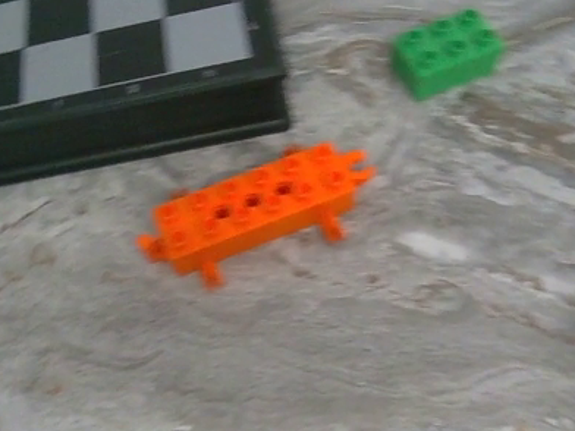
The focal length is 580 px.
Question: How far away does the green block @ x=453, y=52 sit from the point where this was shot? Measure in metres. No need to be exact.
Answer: 0.30 metres

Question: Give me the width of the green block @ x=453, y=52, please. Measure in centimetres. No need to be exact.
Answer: 4 centimetres

